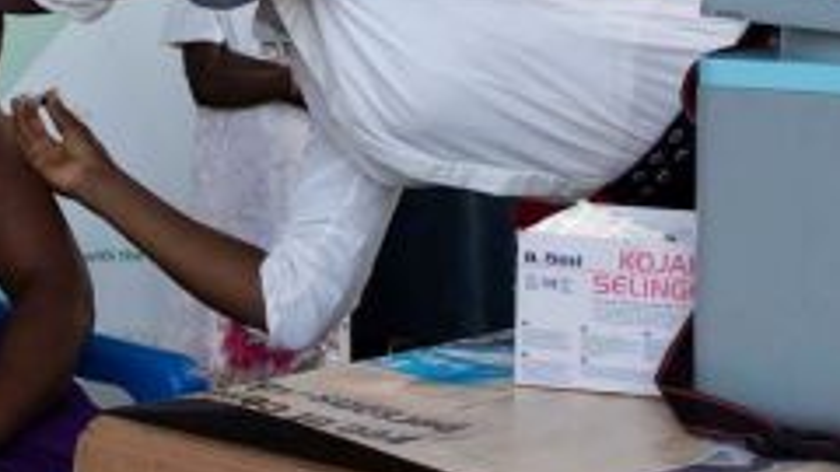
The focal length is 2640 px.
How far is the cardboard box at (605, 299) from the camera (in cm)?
242.8
